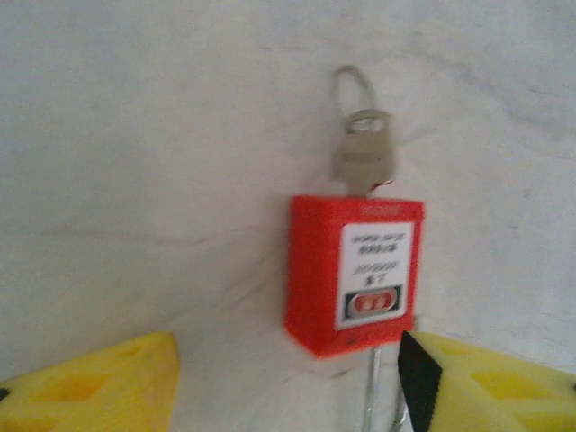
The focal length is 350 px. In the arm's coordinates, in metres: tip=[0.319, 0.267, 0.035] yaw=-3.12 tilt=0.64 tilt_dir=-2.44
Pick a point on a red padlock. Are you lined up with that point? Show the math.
Red padlock: pixel (355, 247)
Spot straight below the gripper: (258, 326)
Gap right in the picture ≈ 0.022 m
Gap up in the picture ≈ 0.026 m
Picture right, in the arm's axes = (cos(yaw), sin(yaw)) = (cos(-3.12), sin(-3.12)) = (-1.000, -0.022)
Picture up, in the arm's axes = (-sin(yaw), cos(yaw)) = (0.022, -1.000)
Move = gap right × picture right + gap up × picture up = 0.022 × (-1.000, -0.022) + 0.026 × (0.022, -1.000) = (-0.021, -0.026) m
Goal = tip + move = (0.319, 0.267) + (-0.021, -0.026) = (0.298, 0.241) m
Distance to move = √((-0.021)² + (-0.026)²) = 0.033 m
Lined up (within 0.02 m)? 0.033 ≥ 0.02, so no
